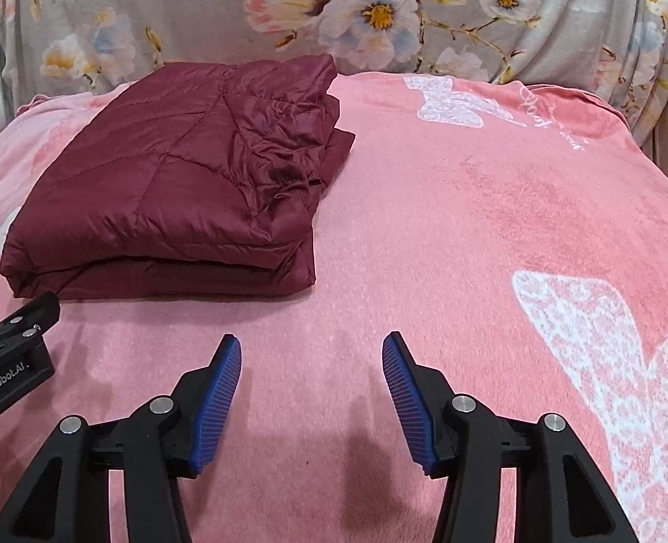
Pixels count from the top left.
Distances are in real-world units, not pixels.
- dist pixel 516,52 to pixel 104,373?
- Close to 86.7 cm.
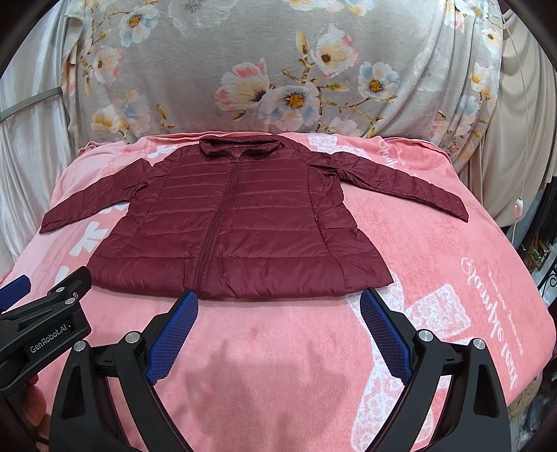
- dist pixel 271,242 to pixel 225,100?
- Close to 54.6 cm.
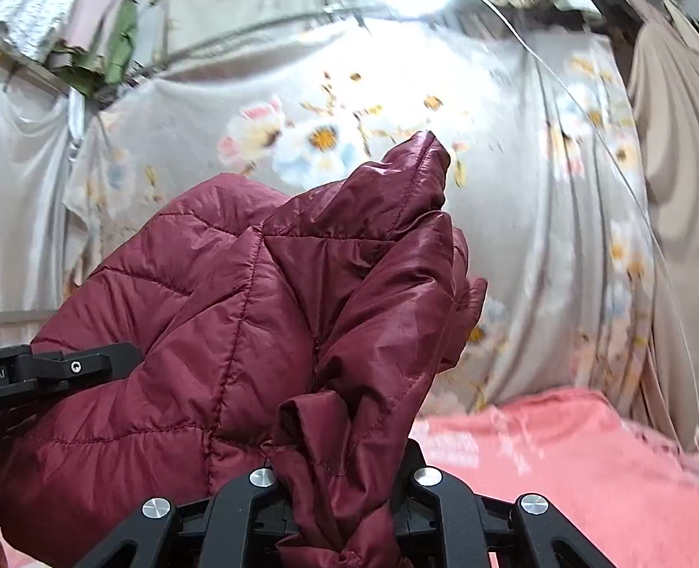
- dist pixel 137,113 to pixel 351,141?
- Close to 65.9 cm.
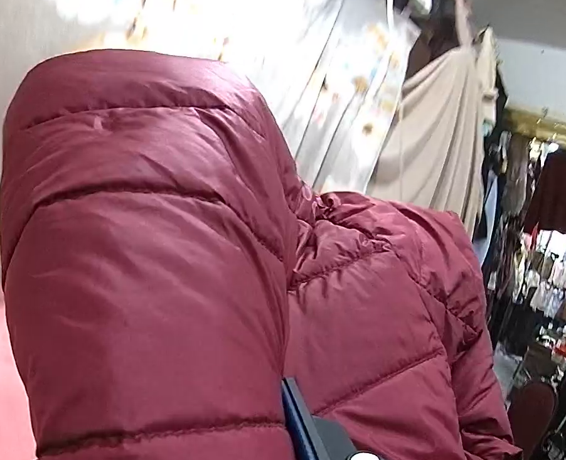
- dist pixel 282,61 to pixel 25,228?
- Close to 96.5 cm.
